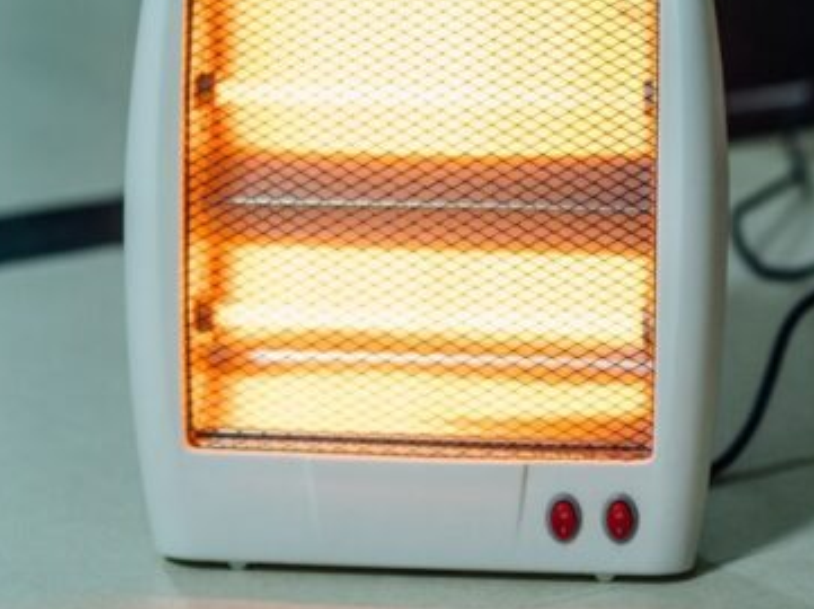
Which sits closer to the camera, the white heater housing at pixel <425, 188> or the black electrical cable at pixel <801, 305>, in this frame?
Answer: The white heater housing
